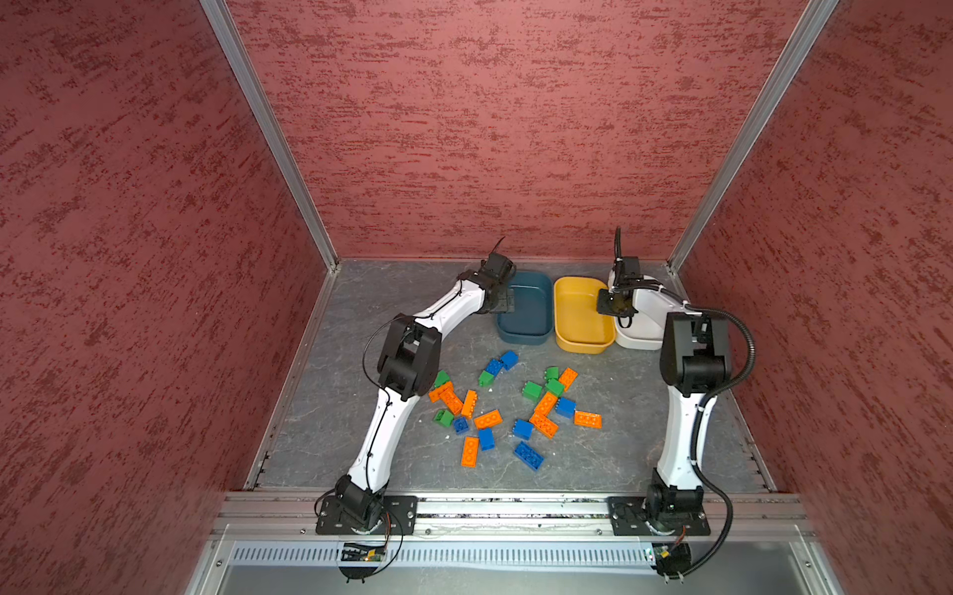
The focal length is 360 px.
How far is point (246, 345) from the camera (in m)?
0.845
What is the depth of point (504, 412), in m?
0.908
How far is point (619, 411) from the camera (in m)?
0.909
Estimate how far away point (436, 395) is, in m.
0.916
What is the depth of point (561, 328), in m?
1.081
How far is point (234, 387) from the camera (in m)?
0.800
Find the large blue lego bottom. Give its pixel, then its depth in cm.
(523, 451), 84.6 cm
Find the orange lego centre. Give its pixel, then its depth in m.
(483, 422), 0.883 m
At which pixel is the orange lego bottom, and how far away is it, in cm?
(470, 448), 84.3 cm
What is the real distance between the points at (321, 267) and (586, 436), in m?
0.996
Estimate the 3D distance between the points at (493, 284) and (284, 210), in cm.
64.9
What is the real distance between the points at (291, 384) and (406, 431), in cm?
38.4
